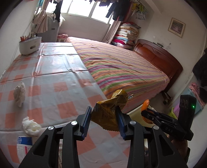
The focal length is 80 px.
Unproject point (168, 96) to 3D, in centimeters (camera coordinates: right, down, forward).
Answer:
(172.9, 22.1, 158.5)

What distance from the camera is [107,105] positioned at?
0.10 meters

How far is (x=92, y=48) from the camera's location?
32.26 inches

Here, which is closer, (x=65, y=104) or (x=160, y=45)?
(x=65, y=104)

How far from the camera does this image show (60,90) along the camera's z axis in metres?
0.27

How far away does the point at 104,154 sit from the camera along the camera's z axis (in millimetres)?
155

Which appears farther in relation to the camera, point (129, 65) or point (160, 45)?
point (160, 45)

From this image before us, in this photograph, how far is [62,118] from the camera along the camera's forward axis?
0.20 m

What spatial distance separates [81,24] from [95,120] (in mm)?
2784

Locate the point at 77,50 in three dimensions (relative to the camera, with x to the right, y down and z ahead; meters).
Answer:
(-0.249, -0.350, 0.663)

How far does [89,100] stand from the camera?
0.28m

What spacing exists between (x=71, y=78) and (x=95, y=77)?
140mm

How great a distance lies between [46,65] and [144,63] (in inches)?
62.51

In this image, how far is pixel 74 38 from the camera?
1.10 meters

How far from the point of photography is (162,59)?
159.6 cm

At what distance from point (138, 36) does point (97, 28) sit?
1447 mm

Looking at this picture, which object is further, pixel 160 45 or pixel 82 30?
pixel 82 30
